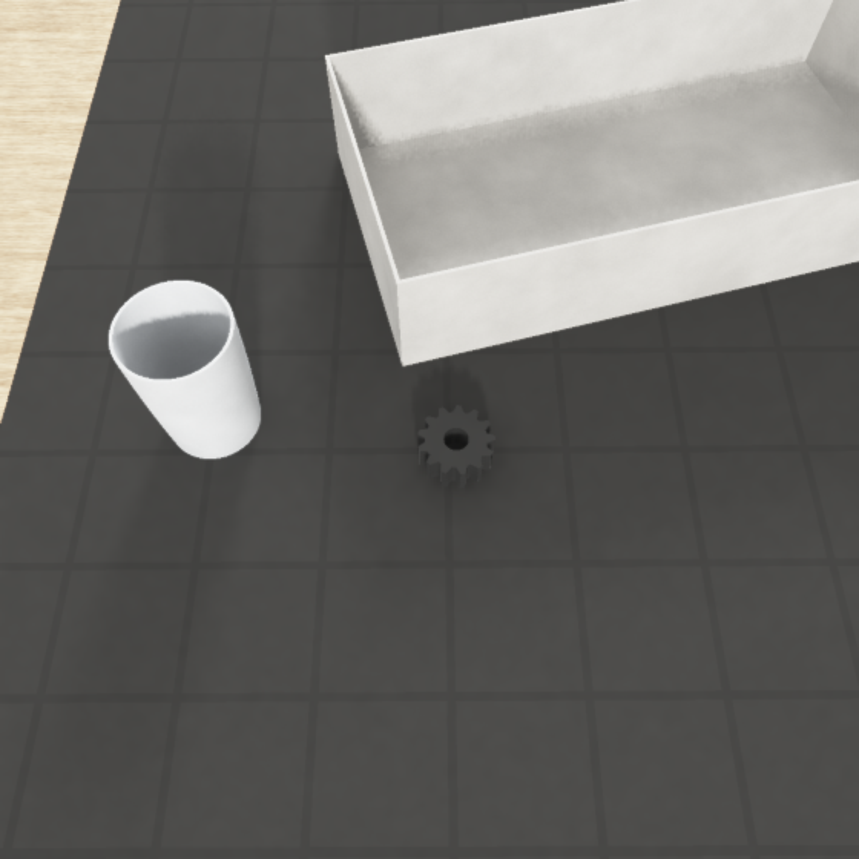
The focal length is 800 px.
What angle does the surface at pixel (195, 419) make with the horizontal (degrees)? 88°.
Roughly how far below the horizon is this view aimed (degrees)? 62°.
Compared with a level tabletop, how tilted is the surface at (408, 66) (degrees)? 90°.
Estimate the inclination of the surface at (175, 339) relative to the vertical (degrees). 2°.
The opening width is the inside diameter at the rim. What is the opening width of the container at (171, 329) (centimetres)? 4.6 cm.
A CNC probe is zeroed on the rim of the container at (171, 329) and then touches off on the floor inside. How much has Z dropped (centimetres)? 6.6 cm.
